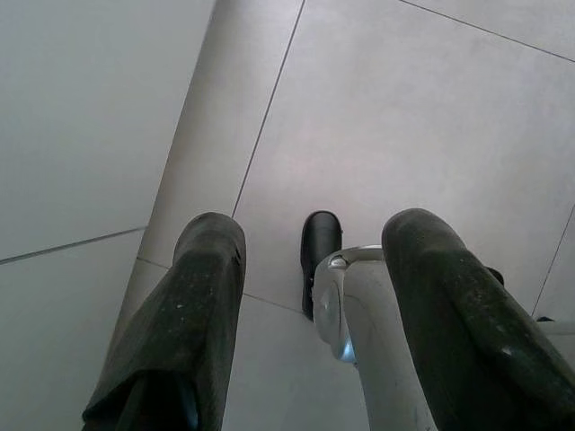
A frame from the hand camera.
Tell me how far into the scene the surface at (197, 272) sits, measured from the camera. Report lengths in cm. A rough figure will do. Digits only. 7
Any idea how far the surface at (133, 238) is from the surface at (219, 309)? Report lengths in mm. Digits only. 611
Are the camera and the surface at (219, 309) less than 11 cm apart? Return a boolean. True
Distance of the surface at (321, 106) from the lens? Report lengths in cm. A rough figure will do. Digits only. 65
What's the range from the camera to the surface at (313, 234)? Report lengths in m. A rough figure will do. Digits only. 0.63
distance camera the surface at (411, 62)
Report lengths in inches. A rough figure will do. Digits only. 25
